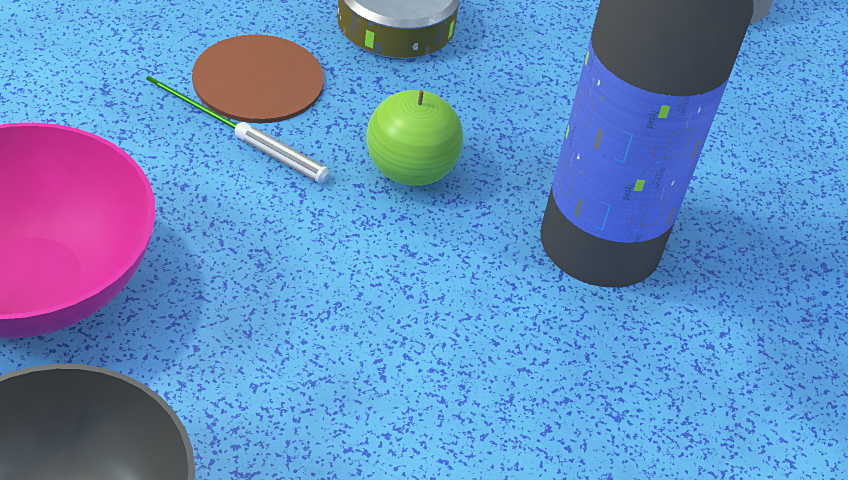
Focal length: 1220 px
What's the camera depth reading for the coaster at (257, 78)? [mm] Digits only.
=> 819
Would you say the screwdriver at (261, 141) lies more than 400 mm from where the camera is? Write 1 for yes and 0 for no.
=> 1
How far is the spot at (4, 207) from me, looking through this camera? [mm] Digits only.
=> 704
